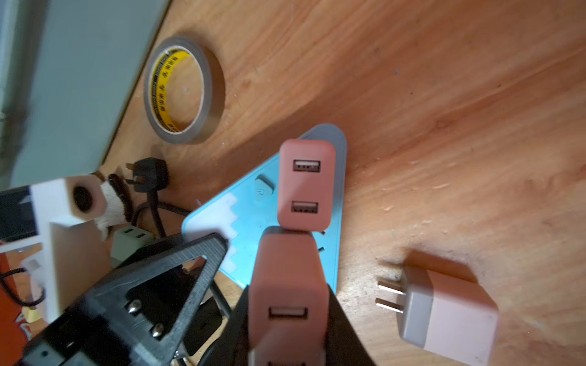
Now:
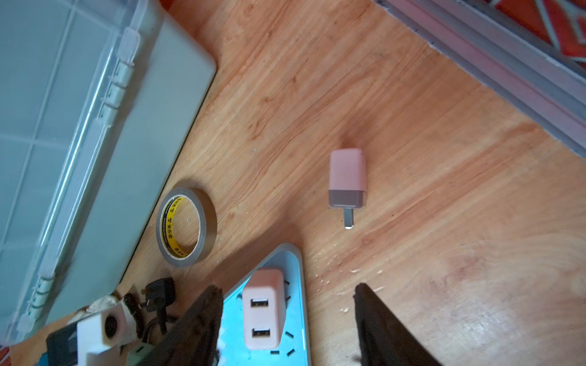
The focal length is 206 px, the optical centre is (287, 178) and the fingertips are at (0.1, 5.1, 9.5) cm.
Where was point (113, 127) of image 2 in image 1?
out of view
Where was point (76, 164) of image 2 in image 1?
out of view
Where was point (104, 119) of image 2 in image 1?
out of view
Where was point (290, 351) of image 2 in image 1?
[320, 248]
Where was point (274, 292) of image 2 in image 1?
[330, 154]
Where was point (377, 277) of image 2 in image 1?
[444, 171]
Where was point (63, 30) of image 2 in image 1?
out of view
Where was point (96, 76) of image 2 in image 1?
out of view
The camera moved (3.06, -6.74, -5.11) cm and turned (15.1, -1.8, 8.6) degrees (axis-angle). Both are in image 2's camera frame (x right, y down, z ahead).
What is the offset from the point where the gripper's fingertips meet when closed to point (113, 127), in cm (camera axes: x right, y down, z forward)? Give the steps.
Same point in image 1: out of view, so can't triangulate
Depth ≈ 20.7 cm
Right of the camera ≈ -17.5 cm
Down from the camera ≈ -4.8 cm
From the fingertips = (right, down, depth) − fingertips = (-17.5, -4.8, 20.7) − (0.1, 5.1, 9.5) = (-17.6, -9.9, 11.2) cm
Between the fingers? no
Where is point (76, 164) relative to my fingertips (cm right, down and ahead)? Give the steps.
Same point in image 1: out of view, so can't triangulate
Depth ≈ 20.2 cm
Right of the camera = (x − centre x) × depth ÷ focal length = (76 − 287) × 20.2 ÷ 206 = -20.7 cm
Down from the camera = (y − centre y) × depth ÷ focal length = (164 − 178) × 20.2 ÷ 206 = -1.4 cm
From the fingertips = (right, down, depth) − fingertips = (-20.7, -1.4, 20.2) − (0.1, 5.1, 9.5) = (-20.8, -6.5, 10.7) cm
Between the fingers? no
